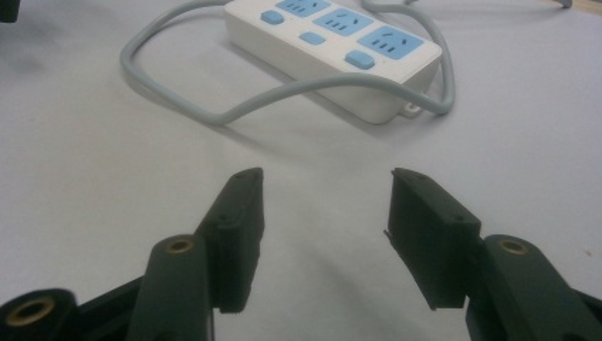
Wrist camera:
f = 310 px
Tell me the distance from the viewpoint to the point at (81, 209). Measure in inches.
Roughly 6.4 in
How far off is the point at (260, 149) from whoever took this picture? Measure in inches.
Roughly 7.4 in
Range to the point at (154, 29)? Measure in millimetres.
Roughly 278 mm
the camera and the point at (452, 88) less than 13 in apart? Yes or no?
Yes
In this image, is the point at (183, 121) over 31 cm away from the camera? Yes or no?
No
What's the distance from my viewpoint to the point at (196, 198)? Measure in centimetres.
Roughly 16.6 cm
